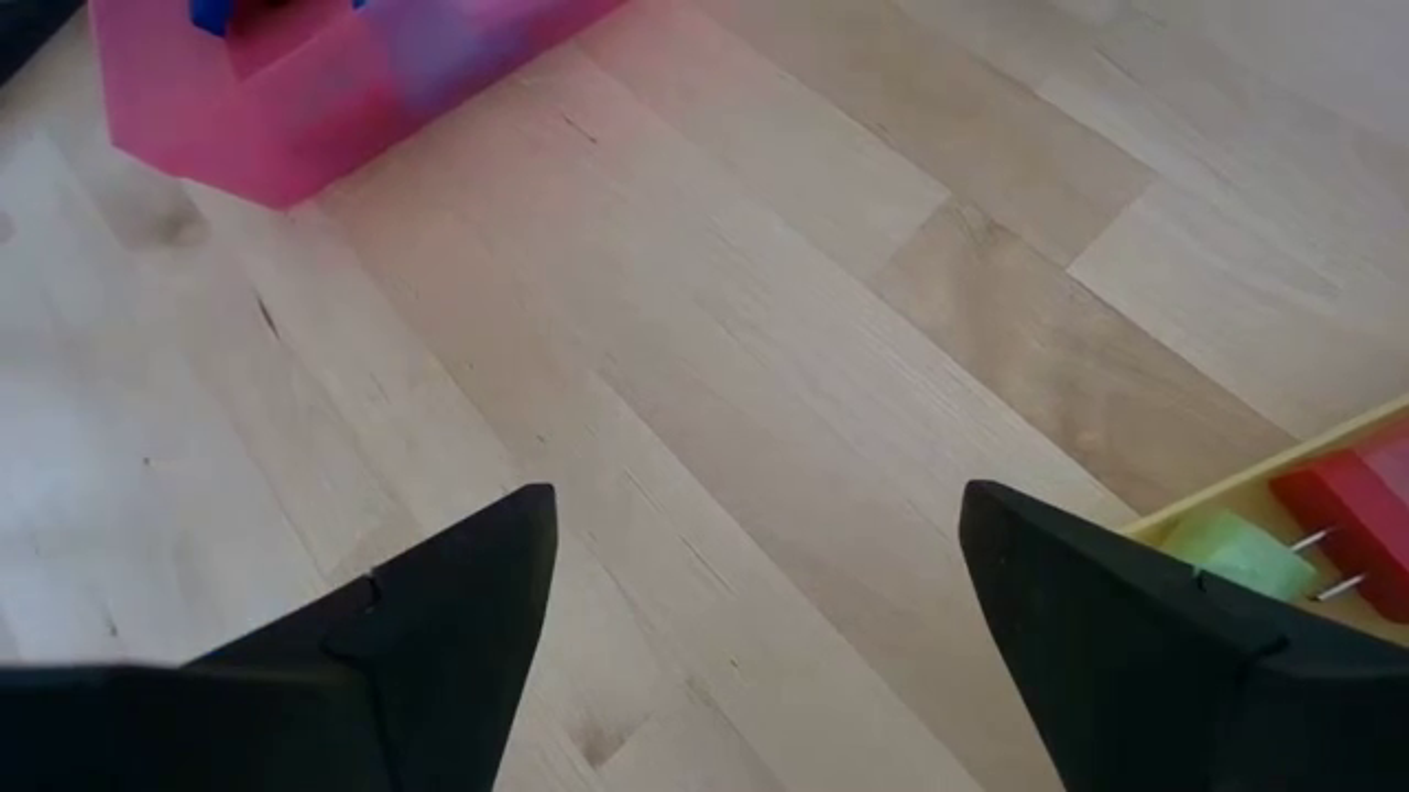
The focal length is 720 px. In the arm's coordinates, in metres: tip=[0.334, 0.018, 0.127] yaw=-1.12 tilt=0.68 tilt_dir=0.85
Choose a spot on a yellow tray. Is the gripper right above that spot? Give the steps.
Yellow tray: at (1240, 493)
Spot straight below the gripper: (861, 557)
Gap right in the picture ≈ 0.112 m
Gap up in the picture ≈ 0.018 m
Picture right, in the arm's axes = (cos(yaw), sin(yaw)) = (cos(-1.12), sin(-1.12)) = (0.436, -0.900)
Picture up, in the arm's axes = (-sin(yaw), cos(yaw)) = (0.900, 0.436)
Move = gap right × picture right + gap up × picture up = 0.112 × (0.436, -0.900) + 0.018 × (0.900, 0.436) = (0.065, -0.093) m
New position = tip + move = (0.334, 0.018) + (0.065, -0.093) = (0.399, -0.075) m
Distance to move = √(0.065² + (-0.093)²) = 0.113 m
Lined up (within 0.02 m)? 0.113 ≥ 0.02, so no
